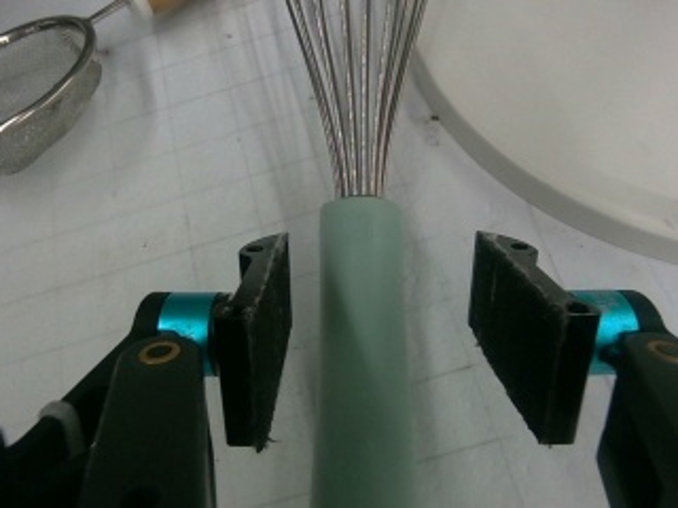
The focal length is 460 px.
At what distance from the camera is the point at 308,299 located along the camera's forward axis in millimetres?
138

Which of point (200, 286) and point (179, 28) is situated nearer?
point (200, 286)

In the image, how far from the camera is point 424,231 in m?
0.141

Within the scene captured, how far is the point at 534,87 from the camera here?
0.141m

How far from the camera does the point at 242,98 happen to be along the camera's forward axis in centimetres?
16.7

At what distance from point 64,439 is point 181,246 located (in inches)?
3.67

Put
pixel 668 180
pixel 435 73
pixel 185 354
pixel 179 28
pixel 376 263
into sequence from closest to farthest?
pixel 185 354 < pixel 376 263 < pixel 668 180 < pixel 435 73 < pixel 179 28

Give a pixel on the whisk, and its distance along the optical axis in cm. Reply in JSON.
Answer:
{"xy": [363, 350], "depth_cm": 8.5}

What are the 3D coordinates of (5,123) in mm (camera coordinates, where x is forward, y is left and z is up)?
(134, 99, 39)

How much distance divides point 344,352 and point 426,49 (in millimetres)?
111

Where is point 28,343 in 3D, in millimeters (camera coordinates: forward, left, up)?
(145, 99, -29)

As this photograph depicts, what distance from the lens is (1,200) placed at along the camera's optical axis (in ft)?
0.542

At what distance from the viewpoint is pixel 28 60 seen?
0.615ft

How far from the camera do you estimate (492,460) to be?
11.8cm

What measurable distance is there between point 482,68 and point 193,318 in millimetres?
121

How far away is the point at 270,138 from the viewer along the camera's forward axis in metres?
0.160

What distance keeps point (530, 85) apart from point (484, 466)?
0.366ft

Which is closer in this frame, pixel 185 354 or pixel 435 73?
pixel 185 354
